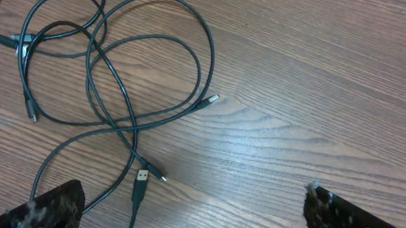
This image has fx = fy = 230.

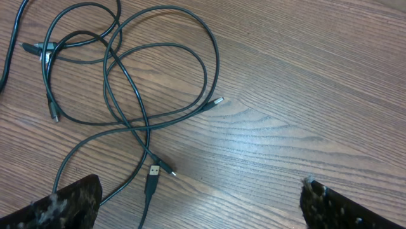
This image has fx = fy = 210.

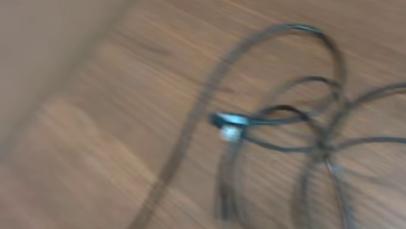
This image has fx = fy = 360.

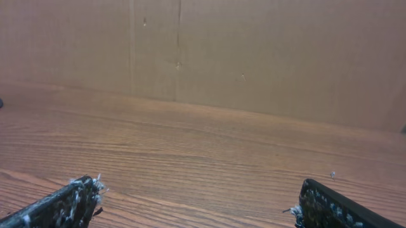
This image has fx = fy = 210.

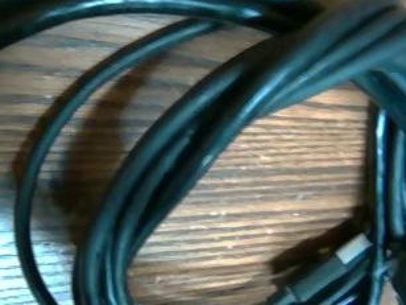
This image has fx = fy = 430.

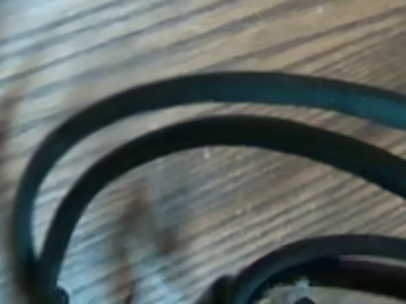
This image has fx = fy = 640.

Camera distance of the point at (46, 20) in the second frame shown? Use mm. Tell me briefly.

Around 300 millimeters.

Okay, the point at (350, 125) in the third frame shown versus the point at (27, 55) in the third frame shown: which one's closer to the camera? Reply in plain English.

The point at (350, 125) in the third frame shown, it seems.

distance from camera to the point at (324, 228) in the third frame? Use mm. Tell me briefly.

Estimated at 301 millimeters.

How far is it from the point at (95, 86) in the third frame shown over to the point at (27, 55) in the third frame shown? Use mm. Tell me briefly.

About 82 millimeters.

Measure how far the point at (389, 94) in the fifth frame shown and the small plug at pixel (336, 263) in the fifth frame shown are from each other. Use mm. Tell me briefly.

Straight line: 57 millimeters.

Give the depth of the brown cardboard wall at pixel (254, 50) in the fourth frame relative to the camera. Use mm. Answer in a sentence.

I'd estimate 561 millimeters.

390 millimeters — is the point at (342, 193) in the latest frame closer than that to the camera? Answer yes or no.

Yes.

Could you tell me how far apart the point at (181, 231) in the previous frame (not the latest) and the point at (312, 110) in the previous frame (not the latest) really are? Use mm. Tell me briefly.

Roughly 46 millimeters in a straight line.

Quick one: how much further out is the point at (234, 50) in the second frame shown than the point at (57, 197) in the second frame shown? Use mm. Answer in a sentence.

The point at (234, 50) in the second frame shown is 246 millimeters farther back.

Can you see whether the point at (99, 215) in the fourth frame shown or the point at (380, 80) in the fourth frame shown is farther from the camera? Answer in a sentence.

That's the point at (380, 80) in the fourth frame shown.

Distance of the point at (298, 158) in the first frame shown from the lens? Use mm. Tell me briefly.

302 millimeters.

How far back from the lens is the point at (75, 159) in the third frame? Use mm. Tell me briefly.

446 millimeters.

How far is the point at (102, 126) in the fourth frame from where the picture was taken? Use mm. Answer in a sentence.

That's 478 millimeters.

